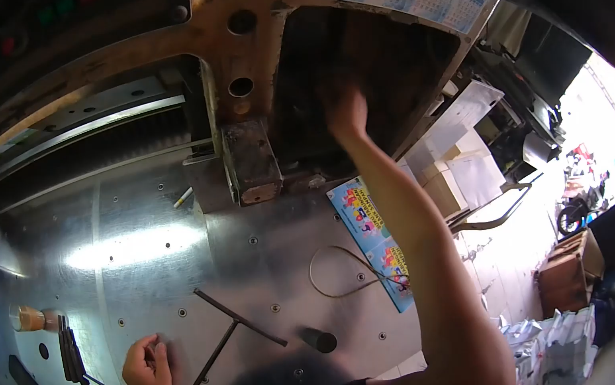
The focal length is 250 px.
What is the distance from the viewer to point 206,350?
340 millimetres

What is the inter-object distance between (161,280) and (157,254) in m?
0.05

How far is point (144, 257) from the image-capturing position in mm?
390

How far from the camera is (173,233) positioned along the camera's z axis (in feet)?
1.40

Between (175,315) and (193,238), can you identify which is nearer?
(175,315)

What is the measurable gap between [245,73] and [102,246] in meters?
0.44

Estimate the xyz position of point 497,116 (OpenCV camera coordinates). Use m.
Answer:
(1.141, -0.455, 1.090)

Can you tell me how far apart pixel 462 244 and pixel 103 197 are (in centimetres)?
185.1

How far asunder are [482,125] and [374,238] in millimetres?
1293

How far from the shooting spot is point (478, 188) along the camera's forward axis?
0.81 m

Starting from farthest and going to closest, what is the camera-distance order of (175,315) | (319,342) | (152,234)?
1. (152,234)
2. (175,315)
3. (319,342)

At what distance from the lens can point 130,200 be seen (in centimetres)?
43.0

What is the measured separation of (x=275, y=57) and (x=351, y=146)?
0.662ft

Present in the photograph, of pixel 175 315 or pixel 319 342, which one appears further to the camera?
pixel 175 315

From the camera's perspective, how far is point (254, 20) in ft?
0.68

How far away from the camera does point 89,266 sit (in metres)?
0.34

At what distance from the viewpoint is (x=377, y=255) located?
0.49 m

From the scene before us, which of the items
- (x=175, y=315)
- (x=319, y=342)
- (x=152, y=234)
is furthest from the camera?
(x=152, y=234)

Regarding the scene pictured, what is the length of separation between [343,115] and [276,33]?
211mm

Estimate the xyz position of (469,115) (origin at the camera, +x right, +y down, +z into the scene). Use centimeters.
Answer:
(37.4, -17.6, 45.8)

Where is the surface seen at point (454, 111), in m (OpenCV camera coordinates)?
(0.307, -0.167, 0.427)

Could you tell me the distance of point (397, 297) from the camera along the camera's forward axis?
45.3 centimetres
